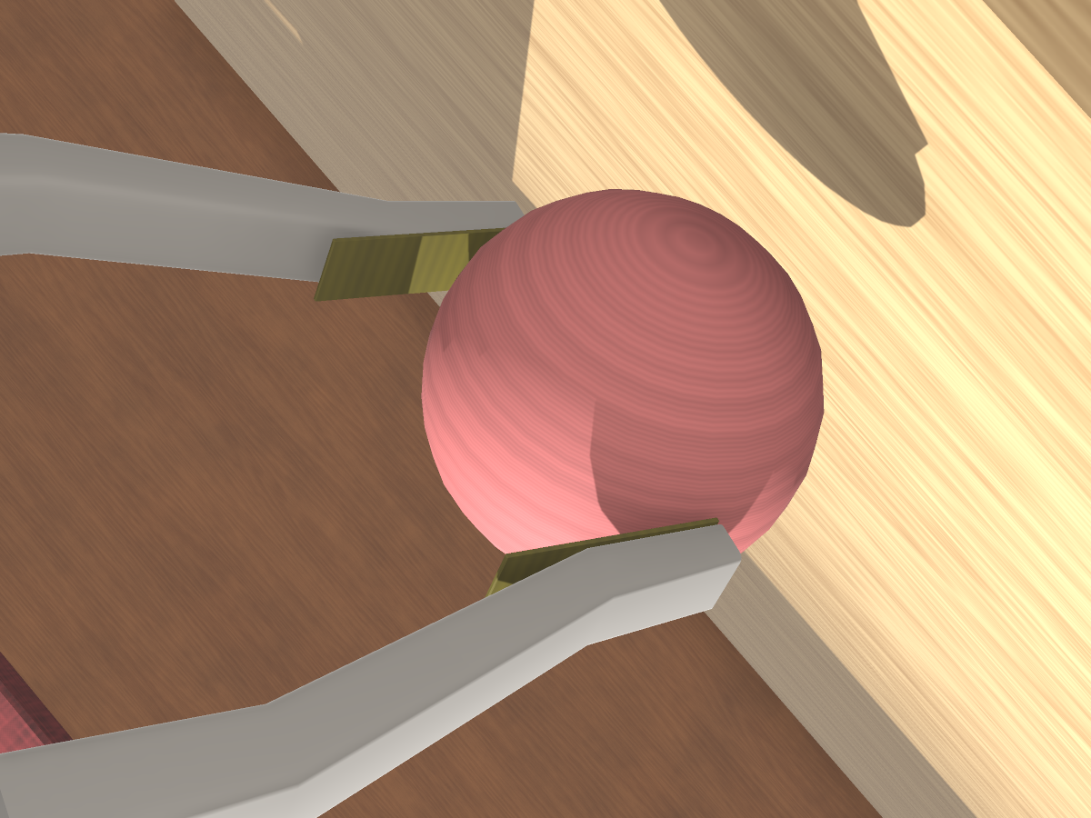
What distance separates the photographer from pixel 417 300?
1.490 m

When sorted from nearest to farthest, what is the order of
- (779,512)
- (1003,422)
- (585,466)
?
1. (585,466)
2. (779,512)
3. (1003,422)

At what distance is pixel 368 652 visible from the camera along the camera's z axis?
146.2 centimetres

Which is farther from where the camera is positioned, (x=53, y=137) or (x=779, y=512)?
(x=53, y=137)

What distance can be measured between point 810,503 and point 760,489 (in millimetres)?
336

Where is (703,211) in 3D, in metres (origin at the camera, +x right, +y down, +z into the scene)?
(0.025, -0.032, 0.293)

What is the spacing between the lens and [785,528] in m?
0.712

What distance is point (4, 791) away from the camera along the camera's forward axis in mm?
205

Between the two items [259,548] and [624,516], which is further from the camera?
[259,548]

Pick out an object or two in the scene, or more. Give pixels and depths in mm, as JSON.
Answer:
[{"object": "ball", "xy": [621, 375], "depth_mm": 271}]

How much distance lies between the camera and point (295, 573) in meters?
1.468

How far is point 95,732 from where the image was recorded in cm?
145.5

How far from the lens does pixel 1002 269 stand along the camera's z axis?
287 mm

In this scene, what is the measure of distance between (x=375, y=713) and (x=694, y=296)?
0.083m

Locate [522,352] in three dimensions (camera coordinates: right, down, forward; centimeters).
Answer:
(-0.4, -0.9, 27.6)

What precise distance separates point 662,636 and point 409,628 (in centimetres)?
20.3

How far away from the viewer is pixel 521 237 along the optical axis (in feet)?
0.947

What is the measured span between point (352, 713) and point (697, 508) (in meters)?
0.072
